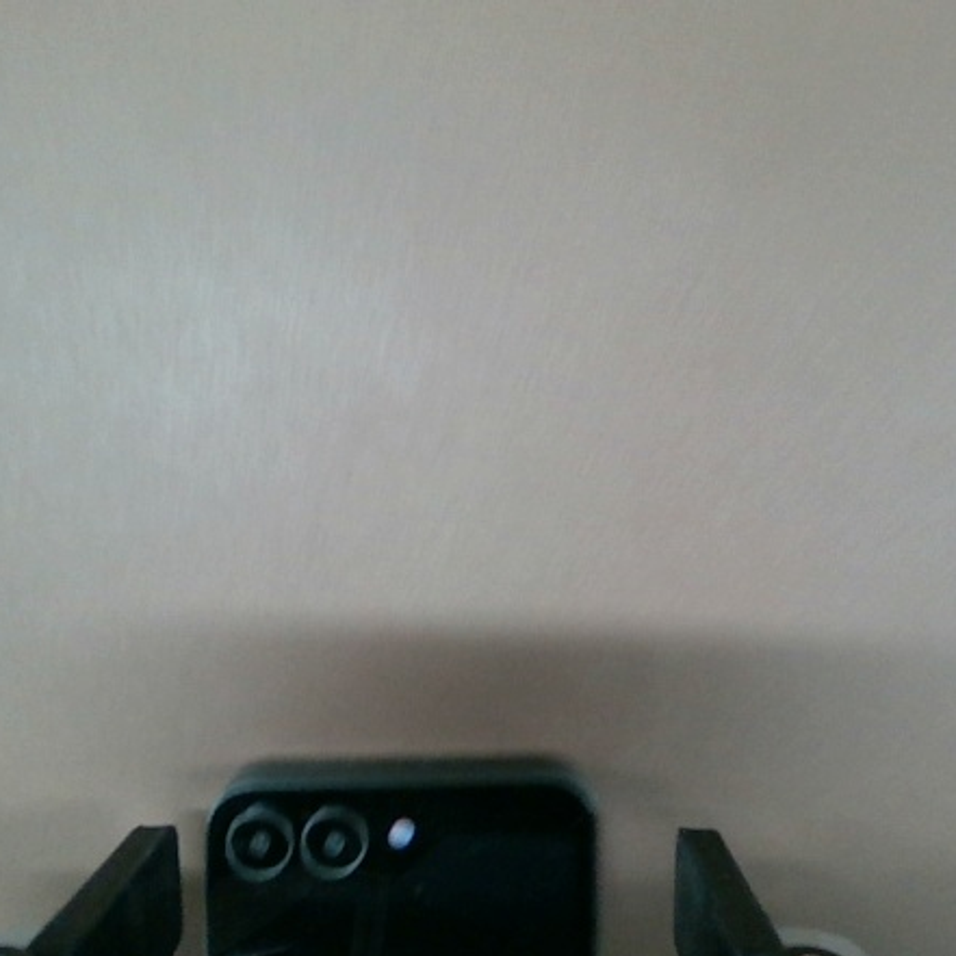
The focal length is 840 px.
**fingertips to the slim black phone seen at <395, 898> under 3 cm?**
yes

